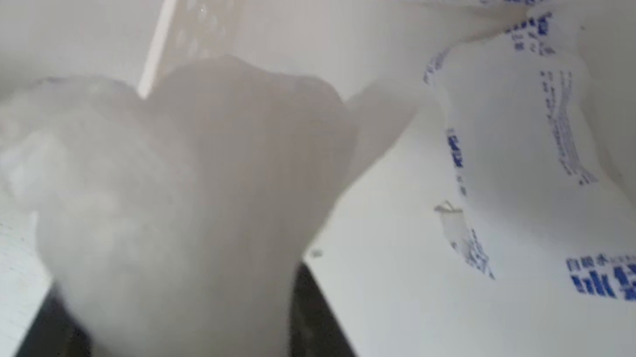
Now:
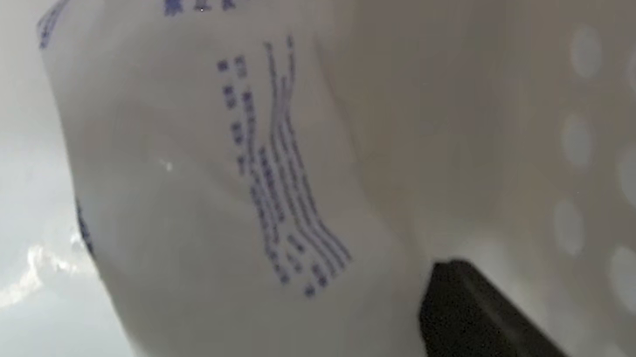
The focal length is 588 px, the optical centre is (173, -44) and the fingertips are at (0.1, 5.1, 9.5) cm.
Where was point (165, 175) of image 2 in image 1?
[509, 120]
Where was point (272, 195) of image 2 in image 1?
[562, 140]
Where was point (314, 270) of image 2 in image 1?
[582, 176]
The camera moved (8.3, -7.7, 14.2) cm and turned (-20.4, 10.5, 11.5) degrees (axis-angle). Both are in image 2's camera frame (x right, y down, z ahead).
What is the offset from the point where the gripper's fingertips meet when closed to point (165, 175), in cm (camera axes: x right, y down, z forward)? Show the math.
In image 1: (509, 120)
Lens distortion: small
Corrected for the turn = (509, 120) rotated by (20.4, -10.5, -11.5) degrees = (377, -150)
Shift in y = -150 - 175 = -325 px
Pixels from centre = -150 - (-44) = -106 px
Depth = (focal length * move down - pixels from centre * move ahead) / shift = (588 * (-7.7) - (-106) * 14.2) / (-325) = (-4527.6 - (-1505.2)) / (-325) = -3022.4 / (-325) = 9.3 cm
Right of the camera ~ -0.1 cm
Down from the camera ~ 3.2 cm
From the fingertips = (right, down, depth) - fingertips = (-0.1, 3.2, 9.3) - (0.1, 5.1, 9.5) = (-0.2, -1.9, -0.2) cm
Between the fingers? maybe
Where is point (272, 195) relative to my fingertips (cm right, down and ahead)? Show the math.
In image 1: (562, 140)
Lens distortion: small
Corrected for the turn = (562, 140) rotated by (20.4, -10.5, -11.5) degrees = (421, -142)
Shift in y = -142 - 195 = -337 px
Pixels from centre = -142 - (-44) = -98 px
Depth = (focal length * move down - pixels from centre * move ahead) / shift = (588 * (-7.7) - (-98) * 14.2) / (-337) = (-4527.6 - (-1391.6)) / (-337) = -3136 / (-337) = 9.3 cm
Right of the camera ~ 1.6 cm
Down from the camera ~ 3.5 cm
From the fingertips = (right, down, depth) - fingertips = (1.6, 3.5, 9.3) - (0.1, 5.1, 9.5) = (1.5, -1.6, -0.2) cm
Between the fingers? maybe
